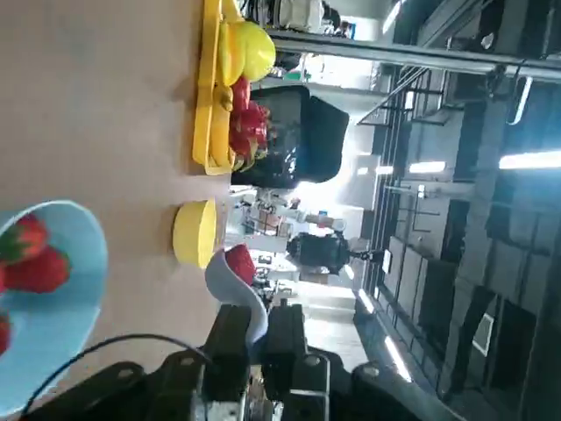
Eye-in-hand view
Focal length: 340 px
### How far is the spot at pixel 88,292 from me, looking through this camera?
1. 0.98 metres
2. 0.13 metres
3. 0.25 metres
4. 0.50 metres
3.

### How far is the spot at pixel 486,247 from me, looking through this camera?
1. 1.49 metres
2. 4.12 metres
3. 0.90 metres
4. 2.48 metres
2.

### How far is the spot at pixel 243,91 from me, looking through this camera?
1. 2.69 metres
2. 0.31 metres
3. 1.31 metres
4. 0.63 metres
4.

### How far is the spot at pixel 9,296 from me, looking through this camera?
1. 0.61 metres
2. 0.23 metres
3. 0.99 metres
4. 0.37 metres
2.

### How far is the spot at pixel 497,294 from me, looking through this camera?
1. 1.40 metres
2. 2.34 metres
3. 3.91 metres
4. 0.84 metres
3.

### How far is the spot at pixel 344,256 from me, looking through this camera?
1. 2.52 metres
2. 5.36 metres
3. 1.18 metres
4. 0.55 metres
1.

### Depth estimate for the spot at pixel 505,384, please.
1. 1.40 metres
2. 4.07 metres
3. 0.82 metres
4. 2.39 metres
2.

